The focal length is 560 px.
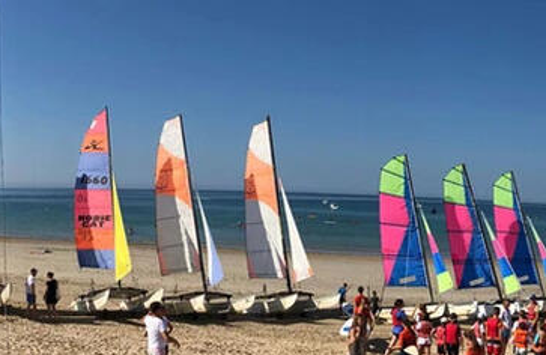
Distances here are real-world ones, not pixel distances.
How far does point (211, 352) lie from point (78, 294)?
9934 millimetres

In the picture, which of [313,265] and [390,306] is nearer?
[390,306]

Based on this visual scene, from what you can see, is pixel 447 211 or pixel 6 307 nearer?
pixel 6 307

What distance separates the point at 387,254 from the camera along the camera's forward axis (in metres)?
17.5

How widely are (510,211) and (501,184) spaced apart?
1013mm

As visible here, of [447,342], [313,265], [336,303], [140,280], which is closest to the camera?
[447,342]

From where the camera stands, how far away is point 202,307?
16218 mm

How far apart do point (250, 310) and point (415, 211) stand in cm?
590

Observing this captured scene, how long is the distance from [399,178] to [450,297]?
34.2 feet

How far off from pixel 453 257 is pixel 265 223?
21.4ft

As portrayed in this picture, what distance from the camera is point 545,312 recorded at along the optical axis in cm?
1463

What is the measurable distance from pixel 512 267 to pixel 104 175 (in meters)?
13.8

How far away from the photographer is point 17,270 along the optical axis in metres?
29.1

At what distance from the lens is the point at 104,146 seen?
1706 centimetres

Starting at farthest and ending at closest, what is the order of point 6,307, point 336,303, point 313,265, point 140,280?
1. point 313,265
2. point 140,280
3. point 336,303
4. point 6,307

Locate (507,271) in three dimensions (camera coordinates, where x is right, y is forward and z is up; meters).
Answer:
(8.26, 18.78, -3.31)

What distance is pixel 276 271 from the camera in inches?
717

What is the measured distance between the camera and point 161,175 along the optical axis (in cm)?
1759

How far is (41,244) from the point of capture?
139ft

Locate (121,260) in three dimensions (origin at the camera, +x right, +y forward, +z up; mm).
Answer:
(-4427, 17003, -2530)

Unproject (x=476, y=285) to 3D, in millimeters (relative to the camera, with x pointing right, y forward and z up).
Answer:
(6793, 17903, -3604)

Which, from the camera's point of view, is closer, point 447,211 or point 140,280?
point 447,211

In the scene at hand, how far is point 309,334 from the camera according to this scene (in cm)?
1525
